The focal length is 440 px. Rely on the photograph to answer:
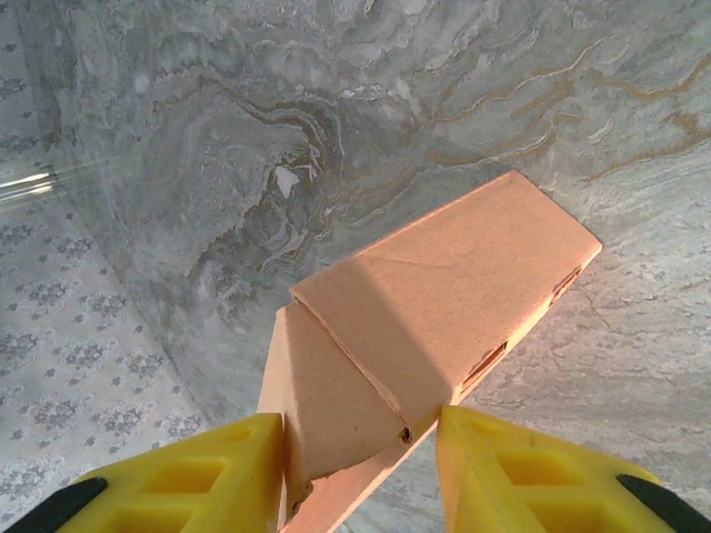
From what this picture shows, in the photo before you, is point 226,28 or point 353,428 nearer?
point 353,428

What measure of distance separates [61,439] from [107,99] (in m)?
0.475

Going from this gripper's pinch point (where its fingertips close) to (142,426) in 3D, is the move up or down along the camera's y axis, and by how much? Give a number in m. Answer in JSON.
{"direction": "down", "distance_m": 0.205}

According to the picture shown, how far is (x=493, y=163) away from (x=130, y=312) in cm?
70.2

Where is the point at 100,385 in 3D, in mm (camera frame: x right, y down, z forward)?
(-385, 179, 645)

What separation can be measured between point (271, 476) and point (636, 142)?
131mm

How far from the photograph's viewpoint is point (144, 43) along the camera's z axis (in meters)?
0.309

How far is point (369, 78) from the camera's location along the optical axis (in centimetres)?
18.3

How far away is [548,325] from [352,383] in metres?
0.113

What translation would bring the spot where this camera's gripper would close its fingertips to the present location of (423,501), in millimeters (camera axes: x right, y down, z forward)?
(45, 127, 206)

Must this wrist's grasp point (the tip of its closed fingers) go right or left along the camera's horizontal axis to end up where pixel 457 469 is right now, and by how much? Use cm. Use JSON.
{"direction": "right", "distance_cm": 1.7}

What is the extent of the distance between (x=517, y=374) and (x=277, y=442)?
0.140 m

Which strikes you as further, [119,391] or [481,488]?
[119,391]

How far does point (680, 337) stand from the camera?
13.8cm

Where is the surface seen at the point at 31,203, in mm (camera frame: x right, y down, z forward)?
(-541, -105, 713)

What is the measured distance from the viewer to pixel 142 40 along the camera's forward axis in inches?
12.20

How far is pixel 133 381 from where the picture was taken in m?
0.668

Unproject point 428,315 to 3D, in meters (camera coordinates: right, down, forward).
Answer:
(0.017, 0.012, 0.102)

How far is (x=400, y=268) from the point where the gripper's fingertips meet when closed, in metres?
0.040

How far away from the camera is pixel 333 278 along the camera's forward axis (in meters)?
0.102

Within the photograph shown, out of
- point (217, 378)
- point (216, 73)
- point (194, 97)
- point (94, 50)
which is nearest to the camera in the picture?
point (216, 73)

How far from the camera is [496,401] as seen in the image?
20.9cm

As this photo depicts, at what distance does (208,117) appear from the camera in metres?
0.289

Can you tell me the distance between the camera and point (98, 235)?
2.213ft

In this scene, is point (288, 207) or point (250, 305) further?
point (250, 305)

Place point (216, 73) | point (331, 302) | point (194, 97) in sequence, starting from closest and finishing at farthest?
point (331, 302) → point (216, 73) → point (194, 97)

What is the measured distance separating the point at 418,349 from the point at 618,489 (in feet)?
0.147
